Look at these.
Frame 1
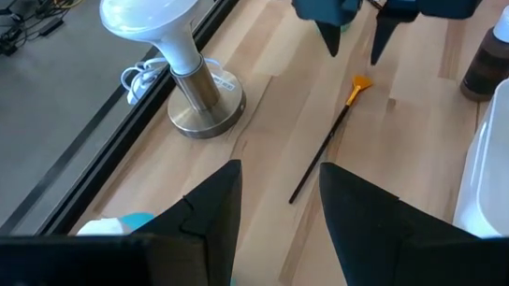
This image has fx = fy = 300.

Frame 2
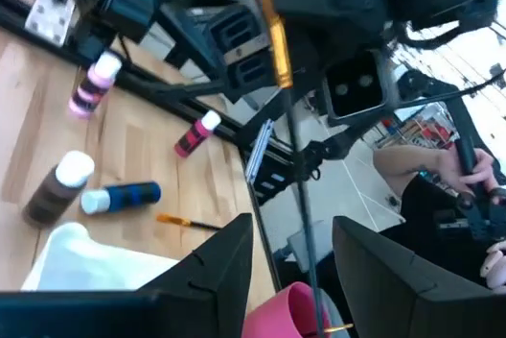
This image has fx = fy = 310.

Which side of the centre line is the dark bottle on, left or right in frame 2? Left
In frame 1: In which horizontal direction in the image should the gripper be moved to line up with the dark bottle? Right
